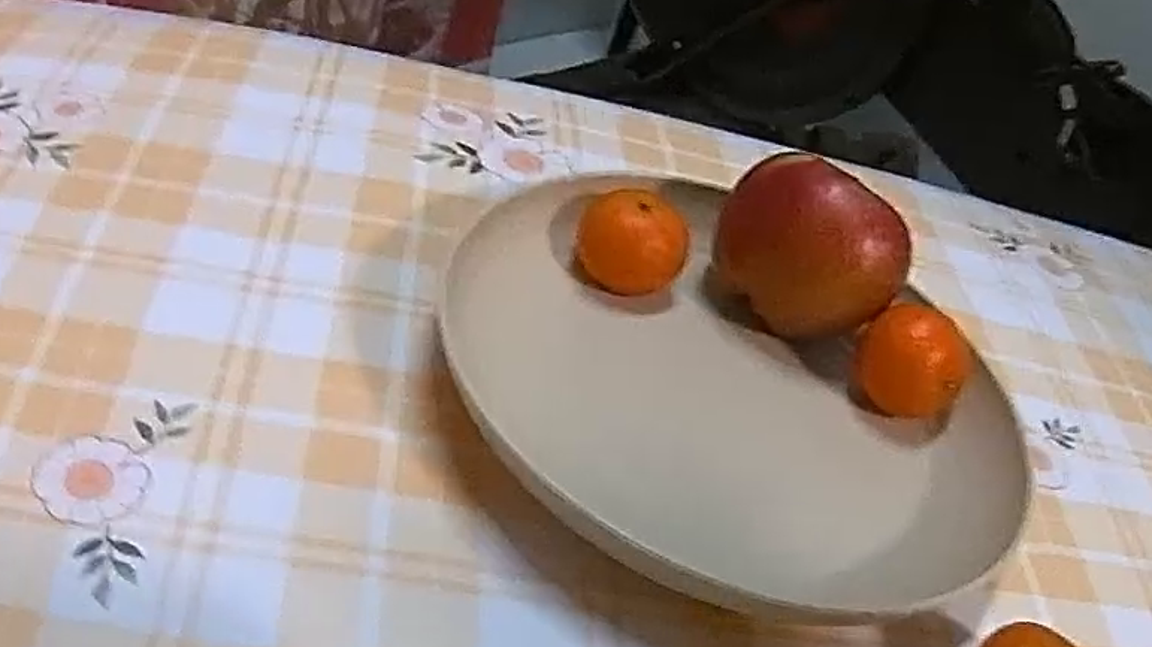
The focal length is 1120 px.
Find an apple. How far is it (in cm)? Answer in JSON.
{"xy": [806, 248], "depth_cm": 35.1}
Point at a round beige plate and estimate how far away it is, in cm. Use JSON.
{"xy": [705, 452], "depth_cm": 33.6}
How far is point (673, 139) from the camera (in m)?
0.486
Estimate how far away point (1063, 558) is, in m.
0.352
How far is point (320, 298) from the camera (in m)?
0.348
